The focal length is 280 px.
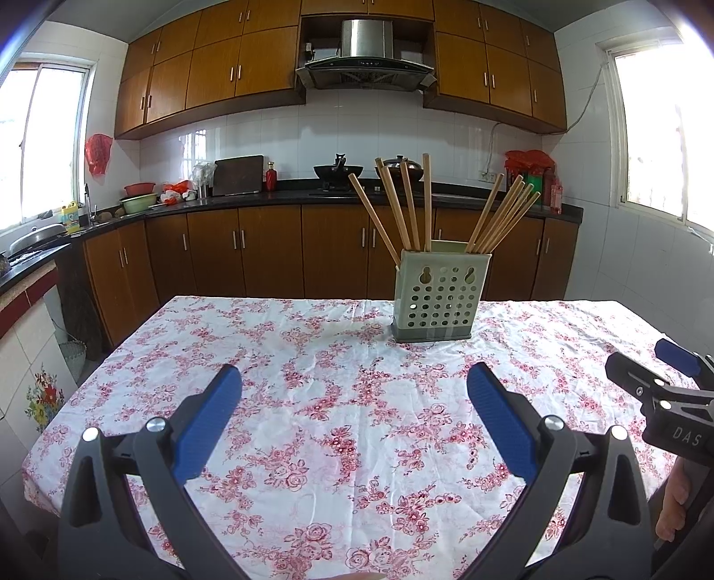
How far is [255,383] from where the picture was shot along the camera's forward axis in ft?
0.969

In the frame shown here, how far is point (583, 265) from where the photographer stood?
4.544 ft

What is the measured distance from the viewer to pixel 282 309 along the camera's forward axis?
472 mm

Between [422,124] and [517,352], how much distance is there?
1865 mm

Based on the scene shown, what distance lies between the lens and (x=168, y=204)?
1617 mm

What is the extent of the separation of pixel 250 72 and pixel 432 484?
6.464 ft

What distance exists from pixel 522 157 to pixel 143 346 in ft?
7.582

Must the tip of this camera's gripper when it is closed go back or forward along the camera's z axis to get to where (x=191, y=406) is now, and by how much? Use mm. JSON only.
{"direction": "back", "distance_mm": 56}

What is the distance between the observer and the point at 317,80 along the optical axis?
138.2 centimetres

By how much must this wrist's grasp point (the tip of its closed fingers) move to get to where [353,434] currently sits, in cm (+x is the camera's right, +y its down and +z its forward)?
(-0.1, 10.2, 10.6)

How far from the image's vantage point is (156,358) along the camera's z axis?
0.311 meters

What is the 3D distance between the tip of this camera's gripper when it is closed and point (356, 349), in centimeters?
24.6

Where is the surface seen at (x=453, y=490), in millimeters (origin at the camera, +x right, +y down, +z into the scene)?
(82, 166, 173)

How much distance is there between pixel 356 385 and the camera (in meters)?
0.305

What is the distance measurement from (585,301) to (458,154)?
161.7cm

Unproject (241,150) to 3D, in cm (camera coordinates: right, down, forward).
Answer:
(-84.8, -104.9, 172.9)

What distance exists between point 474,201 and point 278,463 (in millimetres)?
1689

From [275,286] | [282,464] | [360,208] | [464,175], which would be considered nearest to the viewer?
[282,464]

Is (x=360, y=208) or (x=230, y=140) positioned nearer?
(x=360, y=208)

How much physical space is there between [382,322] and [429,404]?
18.6 centimetres

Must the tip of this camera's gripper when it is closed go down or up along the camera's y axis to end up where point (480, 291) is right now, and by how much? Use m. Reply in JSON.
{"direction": "up", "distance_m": 0.035}

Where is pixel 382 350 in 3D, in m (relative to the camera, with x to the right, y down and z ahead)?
(0.037, 0.082, 0.371)

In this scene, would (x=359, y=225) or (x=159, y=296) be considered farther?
(x=159, y=296)

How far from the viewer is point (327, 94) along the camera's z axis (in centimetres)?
158.8

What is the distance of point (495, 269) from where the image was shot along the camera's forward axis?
152.9cm

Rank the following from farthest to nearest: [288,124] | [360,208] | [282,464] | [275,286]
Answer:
1. [288,124]
2. [275,286]
3. [360,208]
4. [282,464]

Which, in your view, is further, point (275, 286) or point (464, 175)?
point (464, 175)
